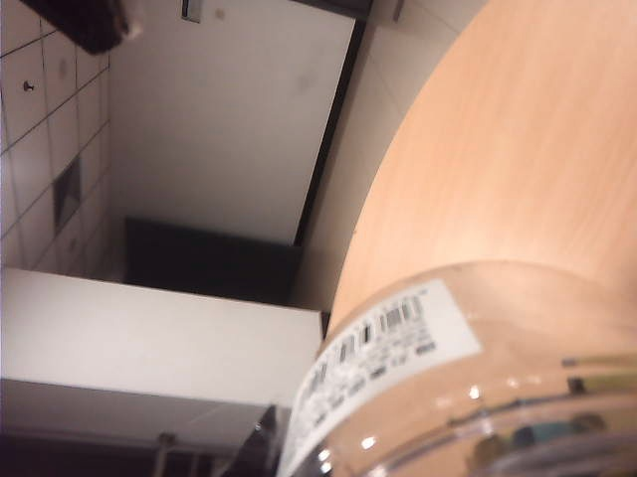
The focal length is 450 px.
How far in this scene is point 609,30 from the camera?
0.743 feet

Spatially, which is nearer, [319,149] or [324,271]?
[324,271]

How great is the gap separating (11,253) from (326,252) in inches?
94.05

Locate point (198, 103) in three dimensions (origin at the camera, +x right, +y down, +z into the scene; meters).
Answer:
(-1.184, -1.257, 4.183)

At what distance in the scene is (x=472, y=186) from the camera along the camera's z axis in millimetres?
331

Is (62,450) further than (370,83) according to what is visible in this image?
No

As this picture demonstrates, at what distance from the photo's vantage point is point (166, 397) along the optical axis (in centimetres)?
278.0

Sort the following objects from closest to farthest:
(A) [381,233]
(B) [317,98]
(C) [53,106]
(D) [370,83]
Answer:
(A) [381,233] < (C) [53,106] < (D) [370,83] < (B) [317,98]

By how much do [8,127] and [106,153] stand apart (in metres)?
1.41

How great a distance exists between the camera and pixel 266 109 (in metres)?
4.29

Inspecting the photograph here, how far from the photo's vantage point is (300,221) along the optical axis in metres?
5.01

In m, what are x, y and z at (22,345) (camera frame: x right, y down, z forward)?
(-1.850, 0.643, 2.754)

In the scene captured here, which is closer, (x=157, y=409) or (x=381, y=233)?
(x=381, y=233)

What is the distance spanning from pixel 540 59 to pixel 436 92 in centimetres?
16.2

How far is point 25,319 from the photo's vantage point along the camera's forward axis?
288.8cm

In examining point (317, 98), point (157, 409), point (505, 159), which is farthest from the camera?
point (317, 98)

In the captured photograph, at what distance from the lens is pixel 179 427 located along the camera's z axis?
2946mm

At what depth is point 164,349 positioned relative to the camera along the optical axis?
9.797ft

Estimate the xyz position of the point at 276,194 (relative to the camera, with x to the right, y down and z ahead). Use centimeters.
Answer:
(-54.1, -48.6, 481.0)

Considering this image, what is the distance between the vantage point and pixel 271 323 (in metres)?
3.37

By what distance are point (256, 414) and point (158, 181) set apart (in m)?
2.70

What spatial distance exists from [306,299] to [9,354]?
2.60 meters
